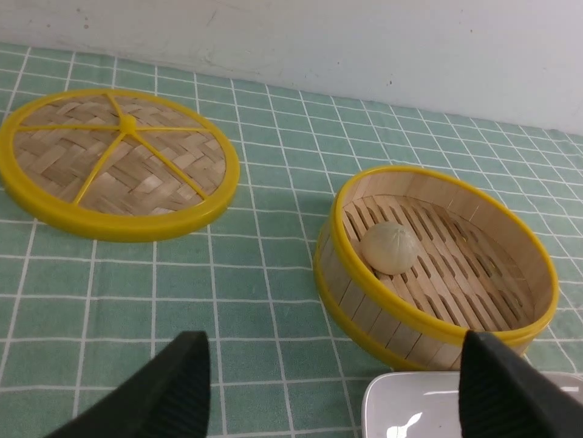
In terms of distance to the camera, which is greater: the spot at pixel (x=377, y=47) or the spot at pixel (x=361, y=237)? spot at pixel (x=377, y=47)
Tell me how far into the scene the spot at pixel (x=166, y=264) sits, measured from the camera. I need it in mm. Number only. 470
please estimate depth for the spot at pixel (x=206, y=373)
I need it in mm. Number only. 119
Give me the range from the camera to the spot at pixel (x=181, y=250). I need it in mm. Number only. 487
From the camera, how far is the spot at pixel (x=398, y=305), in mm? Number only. 426
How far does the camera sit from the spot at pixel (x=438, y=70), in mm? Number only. 811
